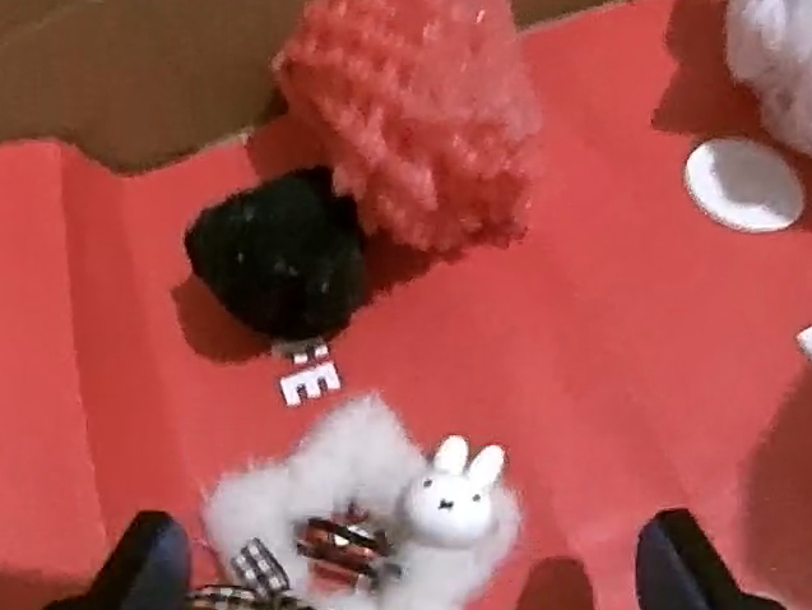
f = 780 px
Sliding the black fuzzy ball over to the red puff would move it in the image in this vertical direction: up.
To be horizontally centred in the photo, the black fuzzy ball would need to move right.
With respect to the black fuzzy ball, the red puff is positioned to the right in the frame.
